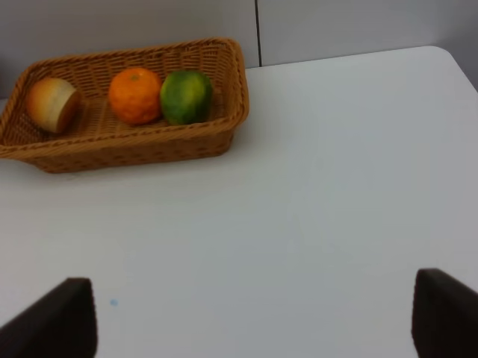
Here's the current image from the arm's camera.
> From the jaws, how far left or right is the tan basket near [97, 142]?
Left 159 millimeters.
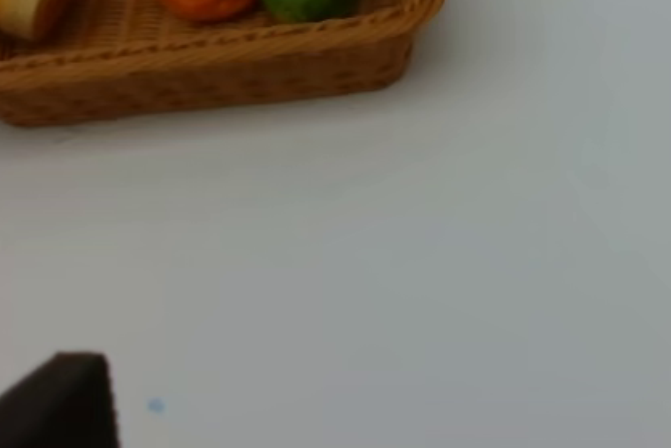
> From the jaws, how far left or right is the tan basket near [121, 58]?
Left 160 millimeters.
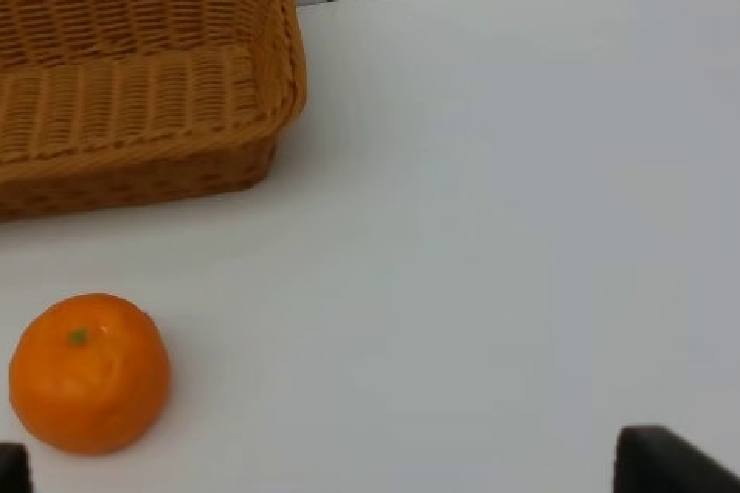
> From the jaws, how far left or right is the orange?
Left 91 millimeters.
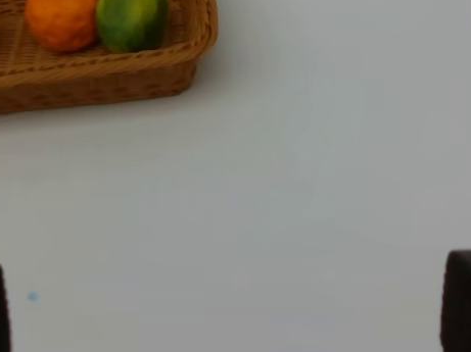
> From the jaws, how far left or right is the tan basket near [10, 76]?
Left 159 millimeters.
